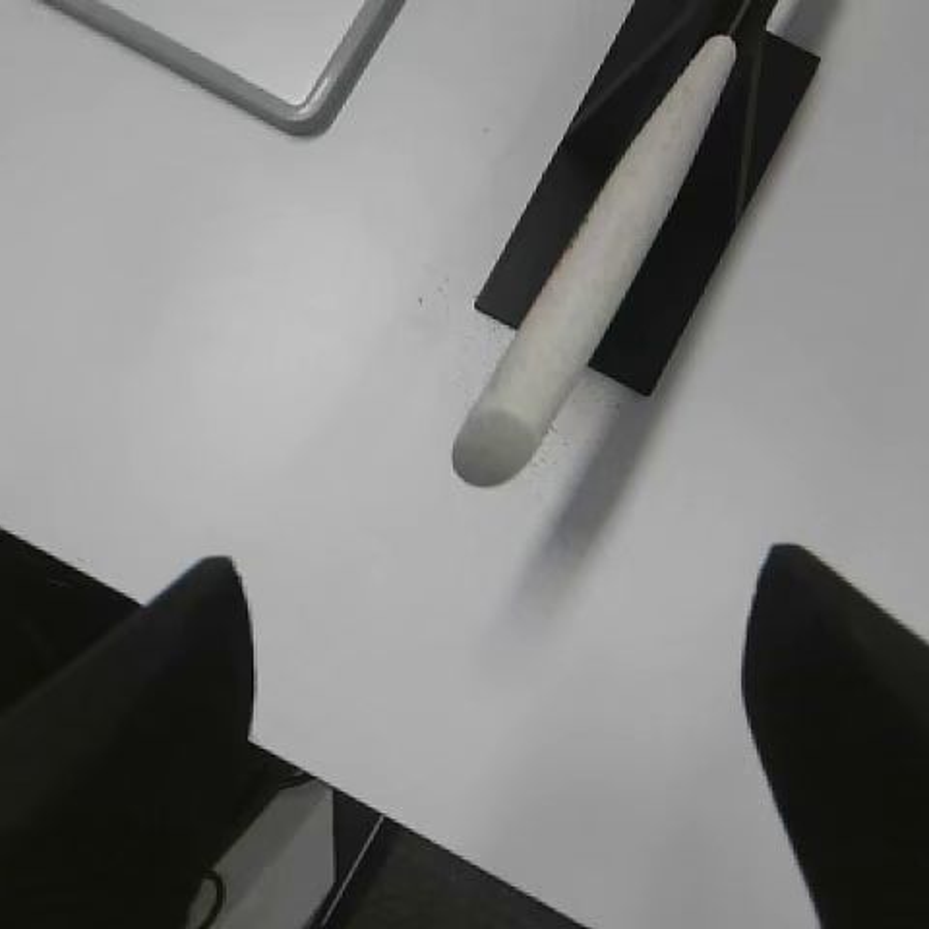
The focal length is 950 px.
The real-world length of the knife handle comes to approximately 13 cm.
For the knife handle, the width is 2 cm.
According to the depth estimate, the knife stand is 38 cm from the camera.
